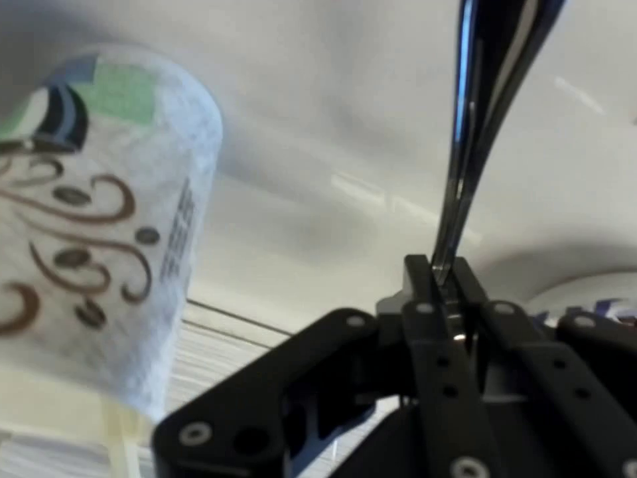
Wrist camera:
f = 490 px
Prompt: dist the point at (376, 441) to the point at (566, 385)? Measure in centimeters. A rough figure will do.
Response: 4

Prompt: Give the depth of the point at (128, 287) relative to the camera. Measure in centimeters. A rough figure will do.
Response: 13

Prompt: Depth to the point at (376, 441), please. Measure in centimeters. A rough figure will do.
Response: 9

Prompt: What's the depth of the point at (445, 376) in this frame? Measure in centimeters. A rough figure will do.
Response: 9

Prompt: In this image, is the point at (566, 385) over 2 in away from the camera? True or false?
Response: true

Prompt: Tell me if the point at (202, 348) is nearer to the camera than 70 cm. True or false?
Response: true

